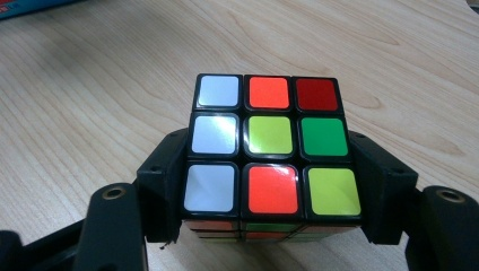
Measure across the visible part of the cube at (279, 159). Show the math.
Actual size ≈ 4.6 cm
Edges: (188, 157), (350, 161)
Size in the image = sqrt((350 - 188)^2 + (161 - 157)^2) = 162 px
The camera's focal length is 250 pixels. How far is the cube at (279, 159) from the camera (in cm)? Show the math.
Depth = focal length * actual size / size in the image = 250 * 4.6 / 162 = 7.1 cm
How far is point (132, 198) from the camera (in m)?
0.062
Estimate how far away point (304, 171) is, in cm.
6.6
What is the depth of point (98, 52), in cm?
18.1
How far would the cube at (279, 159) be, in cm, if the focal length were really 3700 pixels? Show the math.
Depth = focal length * actual size / size in the image = 3700 * 4.6 / 162 = 105.1 cm
